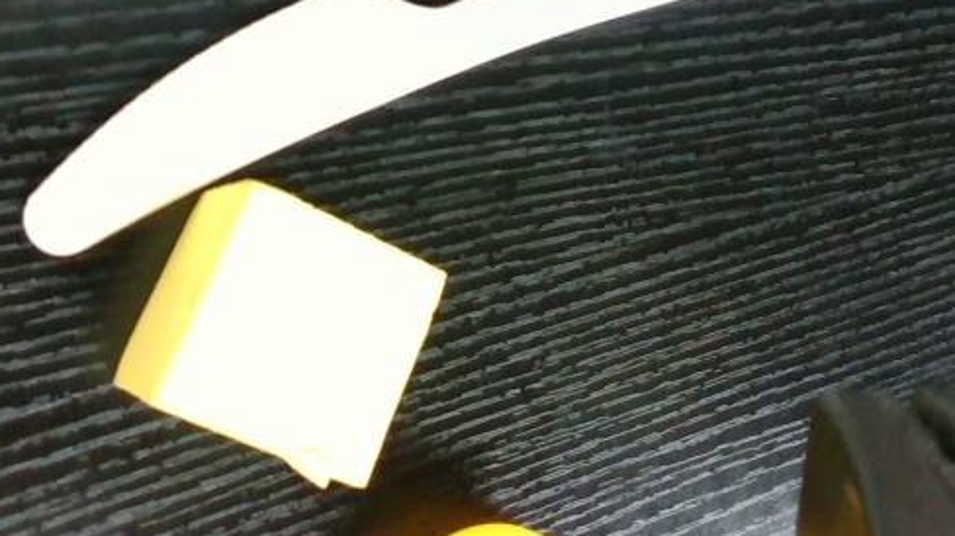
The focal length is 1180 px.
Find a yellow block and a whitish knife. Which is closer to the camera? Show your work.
Yellow block: at (282, 329), depth ≈ 17.2 cm
Whitish knife: at (411, 47), depth ≈ 22.1 cm
Compare the depths: 17.2 < 22.1
Closer: yellow block
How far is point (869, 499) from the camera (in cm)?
9.0
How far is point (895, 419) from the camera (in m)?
0.10
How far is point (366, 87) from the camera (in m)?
0.22
